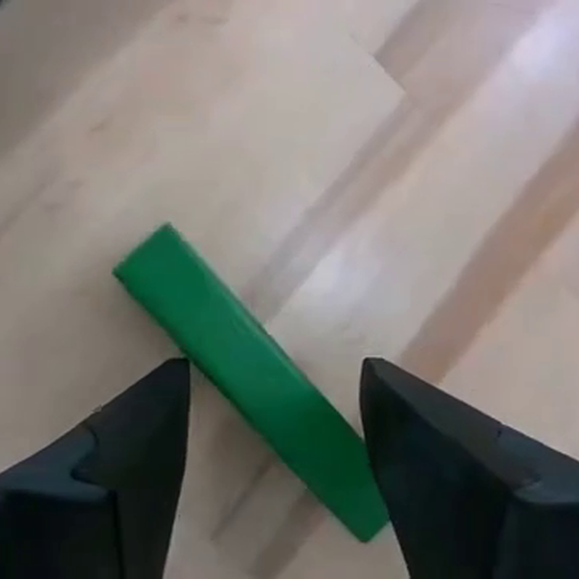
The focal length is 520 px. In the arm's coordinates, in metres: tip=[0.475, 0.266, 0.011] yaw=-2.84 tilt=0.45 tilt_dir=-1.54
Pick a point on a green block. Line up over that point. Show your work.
Green block: at (246, 378)
Spot straight below the gripper: (281, 384)
Offset right in the image ≈ -0.007 m
Offset up in the image ≈ 0.001 m
Image right, in the arm's axes = (cos(yaw), sin(yaw)) = (cos(-2.84), sin(-2.84)) = (-0.955, -0.297)
Image up, in the arm's axes = (-sin(yaw), cos(yaw)) = (0.297, -0.955)
Move = offset right × image right + offset up × image up = -0.007 × (-0.955, -0.297) + 0.001 × (0.297, -0.955) = (0.007, 0.001) m
Target = tip + move = (0.475, 0.266) + (0.007, 0.001) = (0.482, 0.267) m
Distance to move = √(0.007² + 0.001²) = 0.007 m
Lined up before the move (within 0.02 m)? 0.007 < 0.02, so yes
